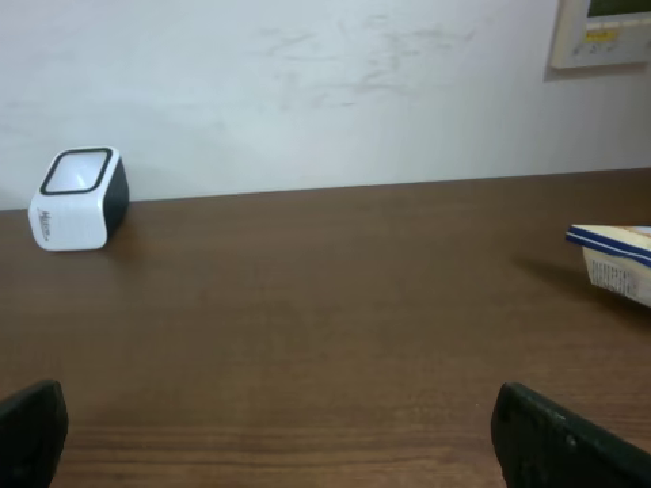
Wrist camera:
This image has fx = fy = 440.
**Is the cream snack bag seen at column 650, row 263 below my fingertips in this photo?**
No.

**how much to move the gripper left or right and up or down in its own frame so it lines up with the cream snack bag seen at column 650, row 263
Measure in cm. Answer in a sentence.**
The in-plane displacement from the gripper axis to the cream snack bag seen at column 650, row 263 amounts to 27.4 cm right and 7.7 cm down.

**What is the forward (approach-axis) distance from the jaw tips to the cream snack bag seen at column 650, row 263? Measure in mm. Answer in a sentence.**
In the pointing direction, the distance still to close between the jaws and the cream snack bag seen at column 650, row 263 is 216 mm.

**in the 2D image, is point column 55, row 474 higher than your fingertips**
No.

